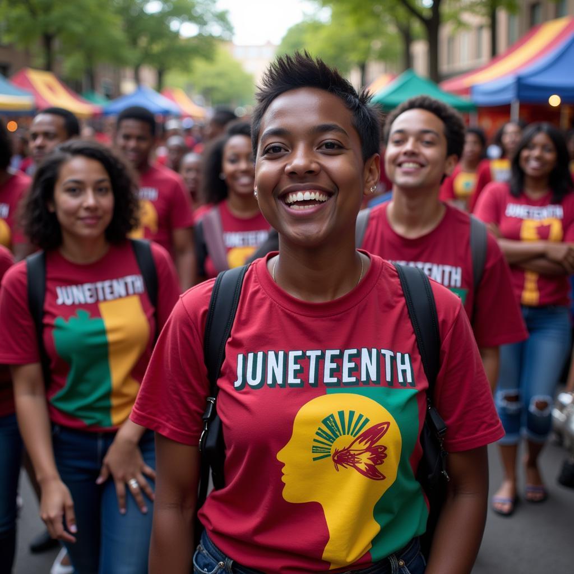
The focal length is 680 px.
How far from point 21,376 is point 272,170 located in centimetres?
148

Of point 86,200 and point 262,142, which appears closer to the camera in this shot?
point 262,142

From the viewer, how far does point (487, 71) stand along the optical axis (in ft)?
44.6

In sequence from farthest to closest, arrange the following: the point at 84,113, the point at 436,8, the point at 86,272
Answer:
the point at 84,113, the point at 436,8, the point at 86,272

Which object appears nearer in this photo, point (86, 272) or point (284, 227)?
point (284, 227)

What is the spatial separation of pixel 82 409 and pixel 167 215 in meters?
2.39

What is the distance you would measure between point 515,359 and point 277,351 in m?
2.91

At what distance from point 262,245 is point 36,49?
34081 mm

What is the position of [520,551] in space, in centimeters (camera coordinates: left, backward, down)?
(-132, -384, 150)

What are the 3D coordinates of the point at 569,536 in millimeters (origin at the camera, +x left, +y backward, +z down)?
(-1659, -3975, 1461)

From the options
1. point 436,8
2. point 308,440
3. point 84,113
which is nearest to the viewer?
point 308,440

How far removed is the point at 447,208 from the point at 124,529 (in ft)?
6.23

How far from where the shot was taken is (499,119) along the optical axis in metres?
14.4

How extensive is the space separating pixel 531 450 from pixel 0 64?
38726 millimetres

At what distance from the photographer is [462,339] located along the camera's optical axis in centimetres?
174

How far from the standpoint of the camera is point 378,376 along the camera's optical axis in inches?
65.7

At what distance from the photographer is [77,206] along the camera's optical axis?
9.29ft

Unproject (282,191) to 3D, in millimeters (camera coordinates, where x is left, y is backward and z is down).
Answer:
(10, -1689, -237)

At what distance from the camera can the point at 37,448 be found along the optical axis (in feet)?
8.35

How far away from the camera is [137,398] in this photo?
5.97 ft

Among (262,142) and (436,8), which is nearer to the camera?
(262,142)

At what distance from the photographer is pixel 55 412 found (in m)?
2.67

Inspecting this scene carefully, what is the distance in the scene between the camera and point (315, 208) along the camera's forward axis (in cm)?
167
